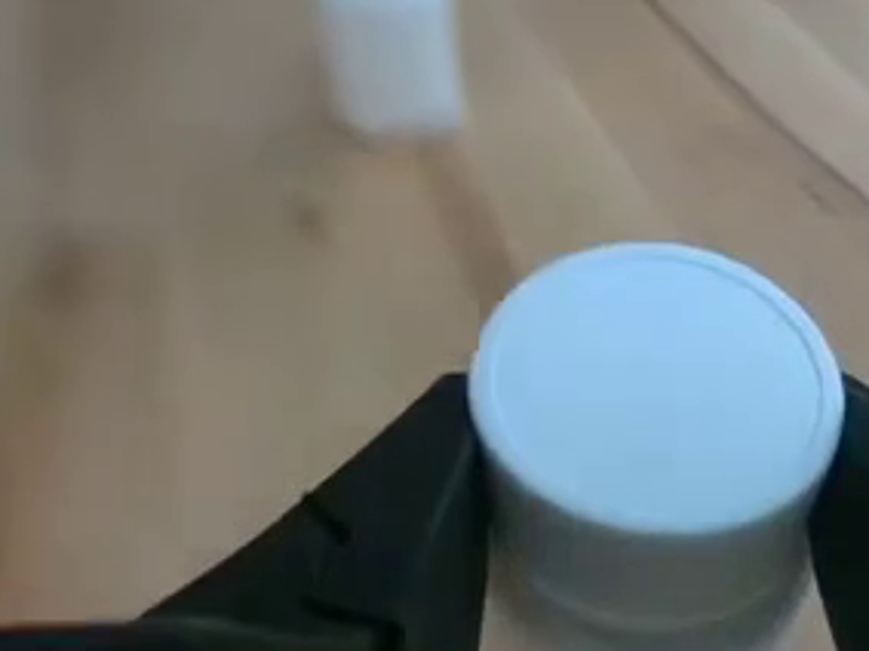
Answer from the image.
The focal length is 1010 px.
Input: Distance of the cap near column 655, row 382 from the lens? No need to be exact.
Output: Roughly 0.09 m
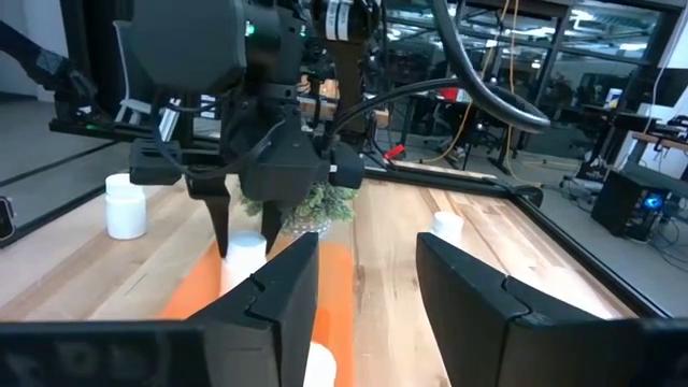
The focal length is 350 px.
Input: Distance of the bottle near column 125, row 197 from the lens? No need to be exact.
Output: Roughly 0.39 m
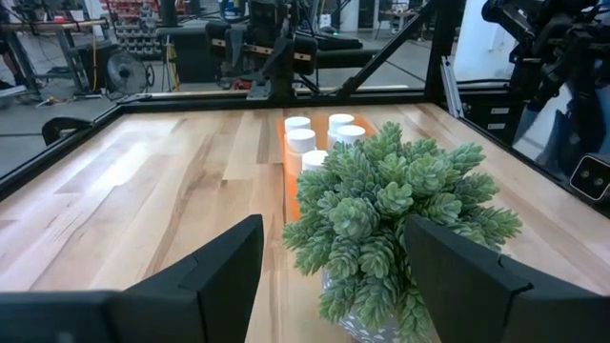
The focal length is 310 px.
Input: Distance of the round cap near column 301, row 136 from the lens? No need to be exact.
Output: Roughly 0.30 m
